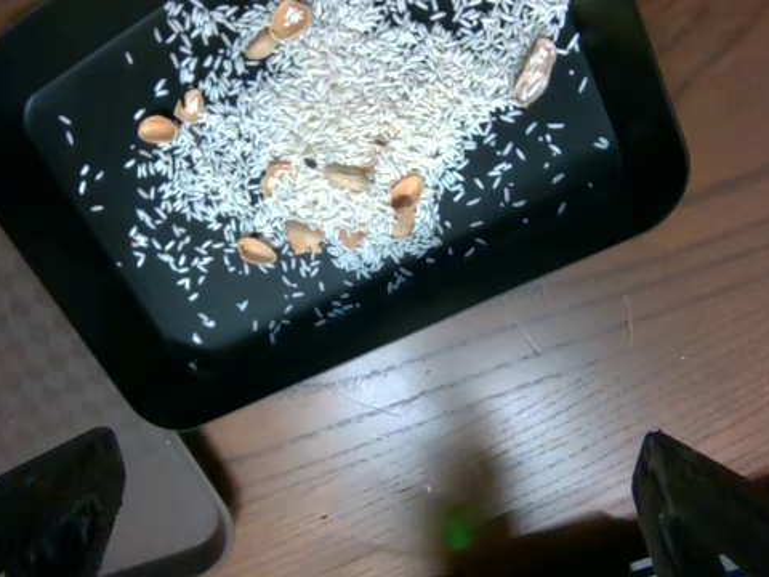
Measured sideways from the fingers, the position of the black tray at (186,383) is 4 inches to the left.
The black tray has a depth from the camera of 11 inches.
